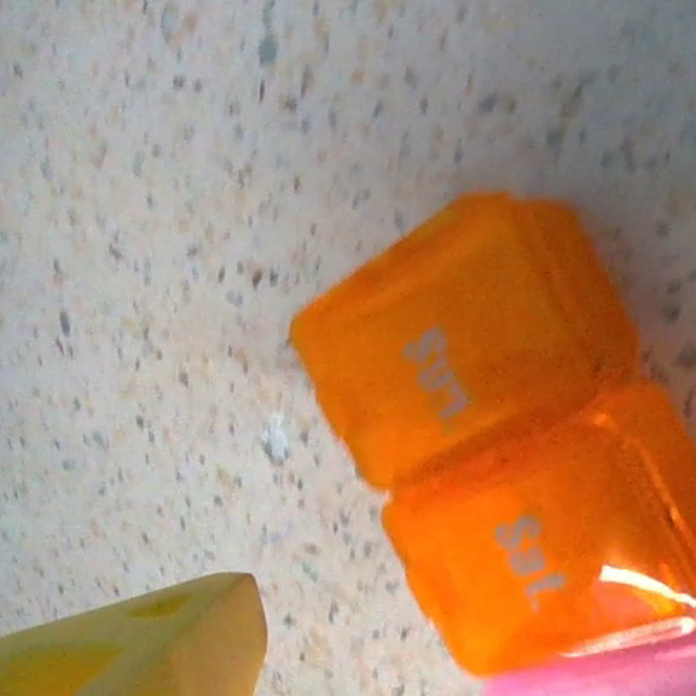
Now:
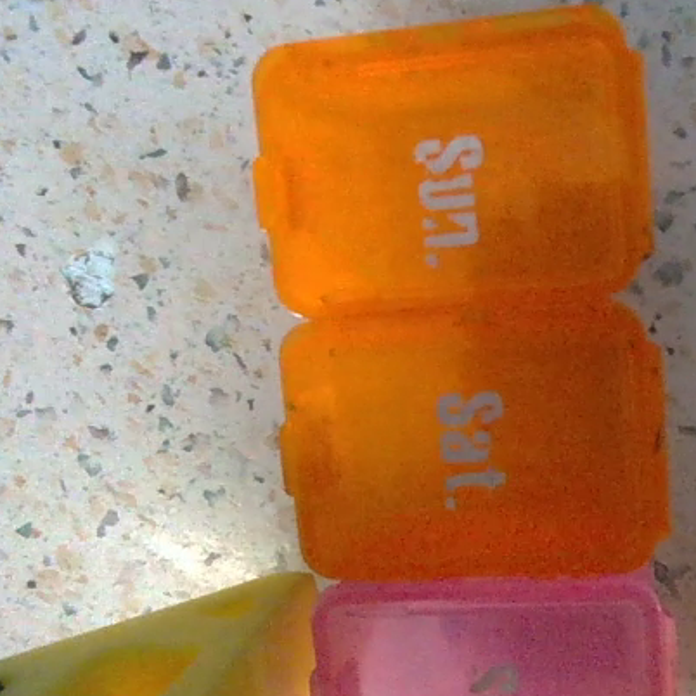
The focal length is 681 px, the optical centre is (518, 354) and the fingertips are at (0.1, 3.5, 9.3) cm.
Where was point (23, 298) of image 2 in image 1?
[241, 462]
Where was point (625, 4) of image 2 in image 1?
[583, 128]
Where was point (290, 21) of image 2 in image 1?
[340, 223]
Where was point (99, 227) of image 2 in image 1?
[270, 405]
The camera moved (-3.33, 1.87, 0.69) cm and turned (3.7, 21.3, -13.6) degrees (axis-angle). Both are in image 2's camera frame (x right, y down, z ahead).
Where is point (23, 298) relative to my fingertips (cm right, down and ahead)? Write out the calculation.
In image 1: (241, 462)
Lens distortion: small
With the camera's turn undone = (241, 462) rotated by (-3.7, -21.3, 13.6) degrees = (-163, 420)
Parallax in x = -163 - 23 = -186 px
Pixels from centre = -163 - 518 = -681 px
Depth = (focal length · move right - pixels from centre · move ahead) / parallax = (681 · (-3.33) - (-681) · 0.69) / (-186) = (-2267.73 - (-469.89)) / (-186) = -1797.84 / (-186) = 9.7 cm
Right of the camera = (x - centre x) · depth / focal length = (23 - 518) · 9.7 / 681 = -7.1 cm
Down from the camera = (y - centre y) · depth / focal length = (298 - 354) · 9.7 / 681 = -0.8 cm
From the fingertips = (right, down, depth) - fingertips = (-7.1, -0.8, 9.7) - (0.1, 3.5, 9.3) = (-7.2, -4.3, 0.4) cm
Is that point where the fingertips would close? no
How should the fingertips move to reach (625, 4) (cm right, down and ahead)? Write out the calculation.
In image 1: (583, 128)
Lens distortion: small
With the camera's turn undone = (583, 128) rotated by (-3.7, -21.3, 13.6) degrees = (376, 163)
Parallax in x = 376 - 625 = -249 px
Pixels from centre = 376 - 518 = -142 px
Depth = (focal length · move right - pixels from centre · move ahead) / parallax = (681 · (-3.33) - (-142) · 0.69) / (-249) = (-2267.73 - (-97.98)) / (-249) = -2169.75 / (-249) = 8.7 cm
Right of the camera = (x - centre x) · depth / focal length = (625 - 518) · 8.7 / 681 = 1.4 cm
Down from the camera = (y - centre y) · depth / focal length = (4 - 354) · 8.7 / 681 = -4.5 cm
From the fingertips = (right, down, depth) - fingertips = (1.4, -4.5, 8.7) - (0.1, 3.5, 9.3) = (1.3, -8.0, -0.6) cm
Is that point where the fingertips would close? no
